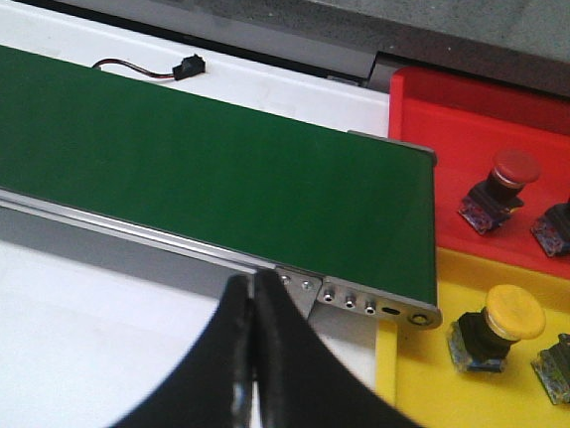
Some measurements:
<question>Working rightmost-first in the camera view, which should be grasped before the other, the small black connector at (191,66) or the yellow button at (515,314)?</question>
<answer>The yellow button</answer>
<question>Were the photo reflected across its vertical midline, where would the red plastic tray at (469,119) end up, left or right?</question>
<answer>Left</answer>
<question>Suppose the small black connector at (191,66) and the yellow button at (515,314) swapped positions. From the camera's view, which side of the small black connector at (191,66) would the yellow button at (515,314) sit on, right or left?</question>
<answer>Left</answer>
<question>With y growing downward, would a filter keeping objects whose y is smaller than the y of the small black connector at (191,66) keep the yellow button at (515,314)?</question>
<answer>No</answer>
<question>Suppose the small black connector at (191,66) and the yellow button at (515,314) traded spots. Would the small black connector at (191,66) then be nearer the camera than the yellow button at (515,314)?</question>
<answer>Yes</answer>
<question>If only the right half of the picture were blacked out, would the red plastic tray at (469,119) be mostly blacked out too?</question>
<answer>Yes</answer>
